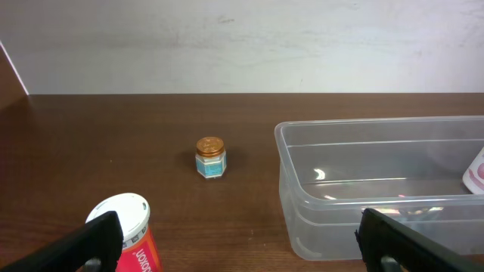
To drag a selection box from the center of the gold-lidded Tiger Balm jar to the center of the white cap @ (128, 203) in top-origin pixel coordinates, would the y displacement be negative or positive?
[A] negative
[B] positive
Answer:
B
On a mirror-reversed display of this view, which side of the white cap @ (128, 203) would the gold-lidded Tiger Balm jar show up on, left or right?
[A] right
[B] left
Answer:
B
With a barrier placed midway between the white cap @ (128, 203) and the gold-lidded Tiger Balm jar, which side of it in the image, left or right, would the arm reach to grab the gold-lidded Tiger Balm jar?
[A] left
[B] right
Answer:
B
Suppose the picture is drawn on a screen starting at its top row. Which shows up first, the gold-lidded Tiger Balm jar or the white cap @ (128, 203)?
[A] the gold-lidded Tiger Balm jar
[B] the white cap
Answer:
A
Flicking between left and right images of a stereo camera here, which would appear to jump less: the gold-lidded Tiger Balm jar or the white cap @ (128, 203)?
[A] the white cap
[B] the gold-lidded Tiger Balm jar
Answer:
B
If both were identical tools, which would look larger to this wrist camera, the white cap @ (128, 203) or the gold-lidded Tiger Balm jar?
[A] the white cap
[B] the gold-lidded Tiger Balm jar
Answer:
A
